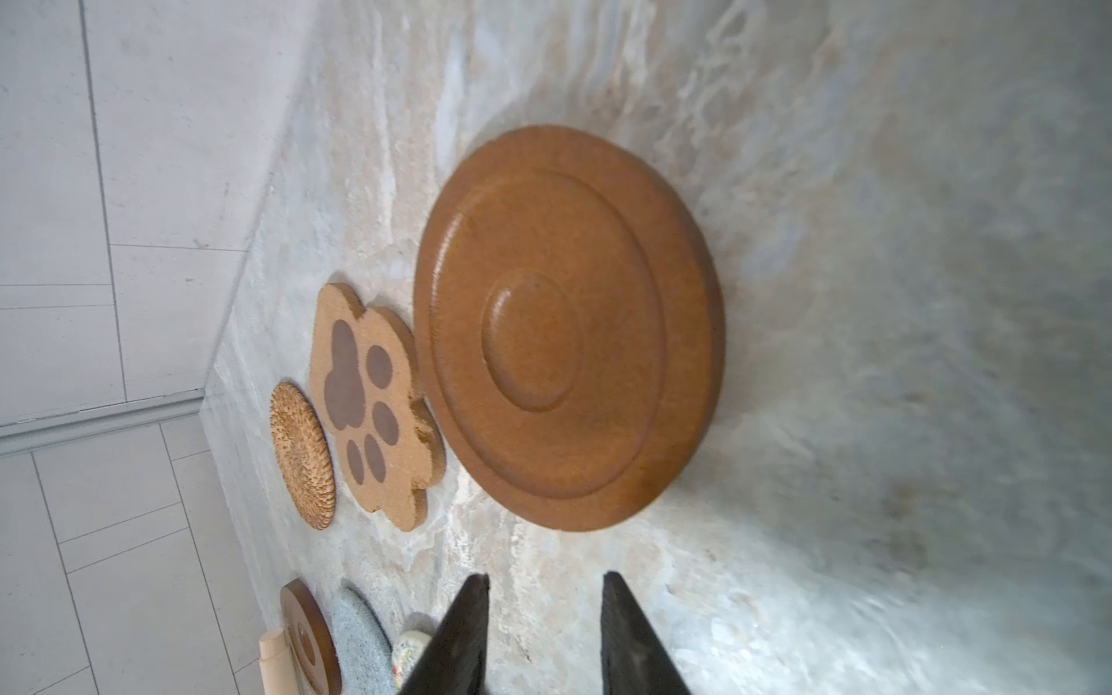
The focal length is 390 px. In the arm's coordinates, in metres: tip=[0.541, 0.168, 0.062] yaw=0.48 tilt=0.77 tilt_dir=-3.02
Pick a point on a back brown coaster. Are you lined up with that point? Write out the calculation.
Back brown coaster: at (311, 640)
Spot straight below the gripper: (614, 527)
Error right in the picture ≈ -0.294 m
Error up in the picture ≈ -0.226 m
Picture right, in the arm's axes = (cos(yaw), sin(yaw)) = (cos(0.48), sin(0.48)) = (0.887, 0.462)
Picture up, in the arm's axes = (-sin(yaw), cos(yaw)) = (-0.462, 0.887)
Move = error right × picture right + error up × picture up = -0.294 × (0.887, 0.462) + (-0.226) × (-0.462, 0.887) = (-0.156, -0.336) m
Goal = tip + move = (0.541, 0.168) + (-0.156, -0.336) = (0.385, -0.168) m
Distance to move = √((-0.156)² + (-0.336)²) = 0.370 m
Lined up (within 0.02 m)? 0.370 ≥ 0.02, so no
